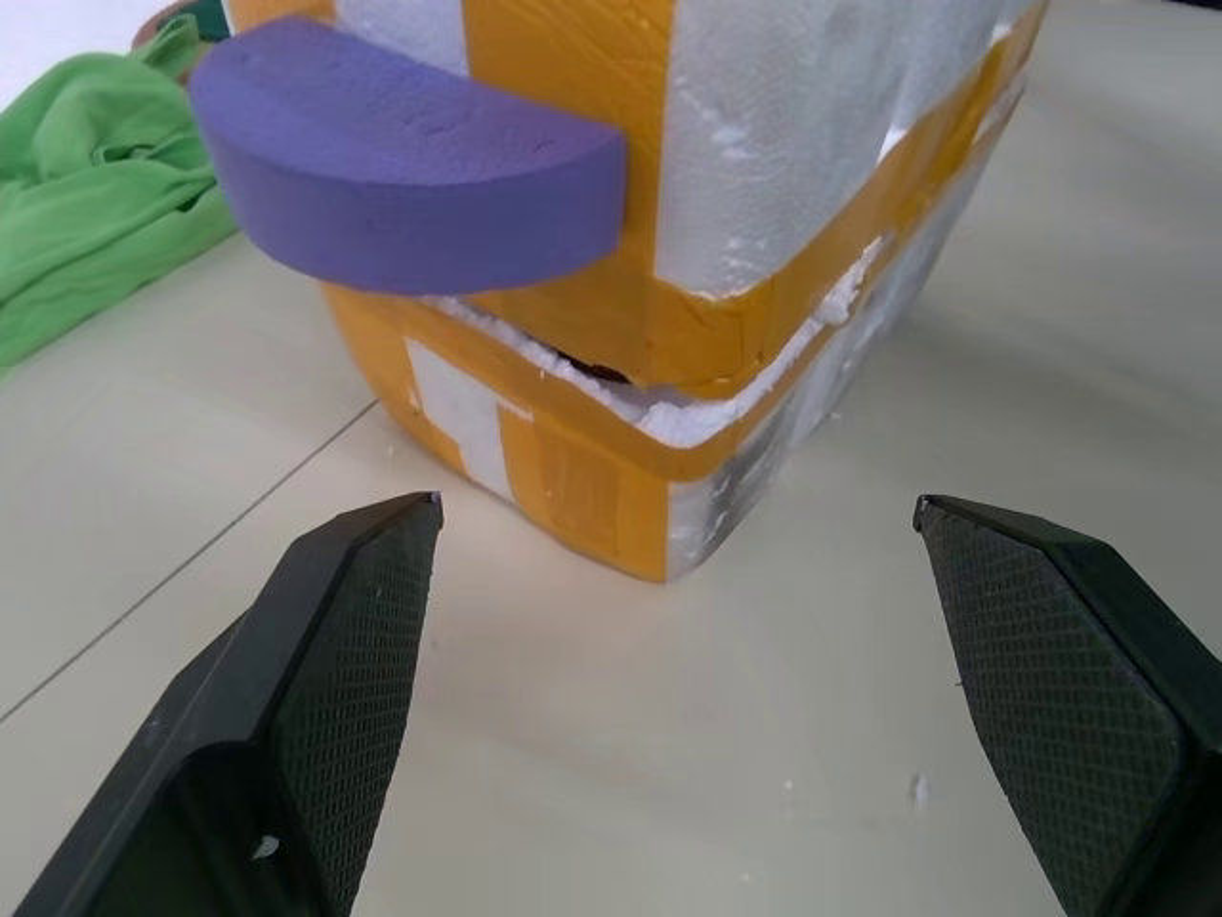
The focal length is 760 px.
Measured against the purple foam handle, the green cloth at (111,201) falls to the left in the image.
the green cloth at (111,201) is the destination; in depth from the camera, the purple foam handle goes farther
